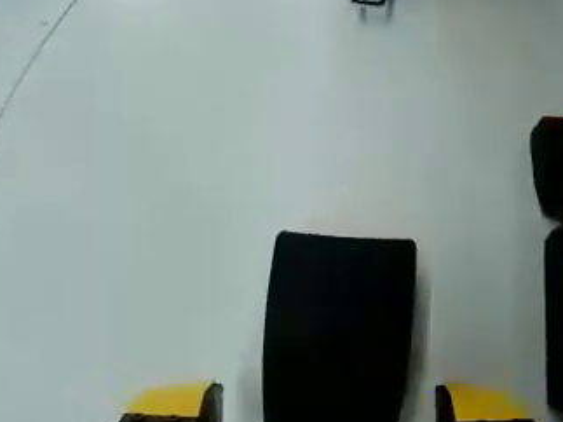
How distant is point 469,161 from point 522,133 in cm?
3.7

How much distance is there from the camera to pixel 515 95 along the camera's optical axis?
16.7cm

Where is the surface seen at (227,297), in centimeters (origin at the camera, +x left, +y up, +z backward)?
(2.4, -3.8, -16.1)

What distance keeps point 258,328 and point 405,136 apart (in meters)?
0.114

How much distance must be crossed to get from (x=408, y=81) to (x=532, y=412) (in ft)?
0.579

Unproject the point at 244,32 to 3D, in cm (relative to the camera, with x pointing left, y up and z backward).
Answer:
(2.7, 12.0, -22.8)

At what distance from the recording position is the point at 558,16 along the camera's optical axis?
7.23 inches

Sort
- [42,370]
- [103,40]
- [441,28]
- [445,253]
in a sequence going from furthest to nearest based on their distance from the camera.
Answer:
[103,40], [441,28], [42,370], [445,253]

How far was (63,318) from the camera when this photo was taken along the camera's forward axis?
176 mm

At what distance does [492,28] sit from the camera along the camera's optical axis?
7.43 inches

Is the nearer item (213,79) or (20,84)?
(213,79)

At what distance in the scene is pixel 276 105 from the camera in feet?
0.644

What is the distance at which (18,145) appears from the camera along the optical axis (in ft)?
0.810

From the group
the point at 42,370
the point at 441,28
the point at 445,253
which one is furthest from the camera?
the point at 441,28

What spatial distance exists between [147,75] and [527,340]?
270 millimetres

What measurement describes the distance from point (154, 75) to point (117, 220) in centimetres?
10.5

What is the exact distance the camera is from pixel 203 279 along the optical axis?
0.166 m

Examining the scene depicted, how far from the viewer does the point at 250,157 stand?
186 millimetres

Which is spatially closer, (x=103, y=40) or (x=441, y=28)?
(x=441, y=28)

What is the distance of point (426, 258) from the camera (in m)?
0.147

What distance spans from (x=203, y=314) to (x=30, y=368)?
12.6cm

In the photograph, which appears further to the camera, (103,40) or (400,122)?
(103,40)

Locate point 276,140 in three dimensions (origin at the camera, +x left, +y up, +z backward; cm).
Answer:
(0.3, 3.6, -18.7)
